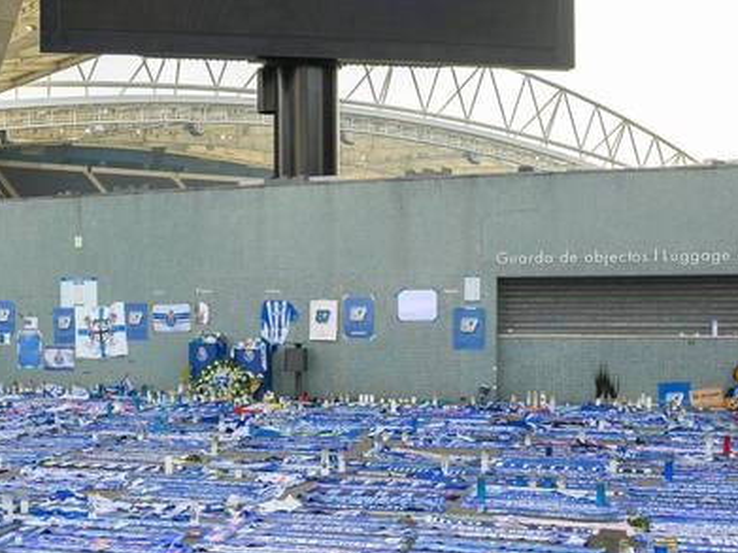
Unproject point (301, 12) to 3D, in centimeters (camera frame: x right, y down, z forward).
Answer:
(-89, -337, 1526)

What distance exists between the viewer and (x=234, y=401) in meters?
15.4

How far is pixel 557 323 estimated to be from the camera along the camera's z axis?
15374 millimetres

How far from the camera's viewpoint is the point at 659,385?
592 inches

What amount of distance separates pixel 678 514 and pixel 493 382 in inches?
275

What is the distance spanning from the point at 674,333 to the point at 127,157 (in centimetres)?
4455

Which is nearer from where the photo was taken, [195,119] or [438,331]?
[438,331]

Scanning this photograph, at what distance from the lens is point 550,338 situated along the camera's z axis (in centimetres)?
1535

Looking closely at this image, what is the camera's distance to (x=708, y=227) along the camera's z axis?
586 inches

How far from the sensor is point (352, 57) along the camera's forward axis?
15.7 meters

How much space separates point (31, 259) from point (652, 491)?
10.7 m

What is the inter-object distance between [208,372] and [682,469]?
7.22m

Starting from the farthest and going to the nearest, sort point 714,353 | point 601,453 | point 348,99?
point 348,99, point 714,353, point 601,453

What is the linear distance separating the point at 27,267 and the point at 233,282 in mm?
3343

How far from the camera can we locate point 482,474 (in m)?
9.83

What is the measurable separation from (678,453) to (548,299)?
438 centimetres

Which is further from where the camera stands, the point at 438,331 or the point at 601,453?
the point at 438,331

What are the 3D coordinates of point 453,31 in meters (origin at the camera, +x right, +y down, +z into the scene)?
(1.06, -3.20, 15.89)

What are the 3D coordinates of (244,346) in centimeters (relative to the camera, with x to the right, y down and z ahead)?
(-169, 92, 1603)

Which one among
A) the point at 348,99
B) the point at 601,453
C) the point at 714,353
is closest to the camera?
the point at 601,453

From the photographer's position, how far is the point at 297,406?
15.0 m

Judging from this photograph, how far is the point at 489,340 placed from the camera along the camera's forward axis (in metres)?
15.4

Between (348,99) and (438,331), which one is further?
(348,99)
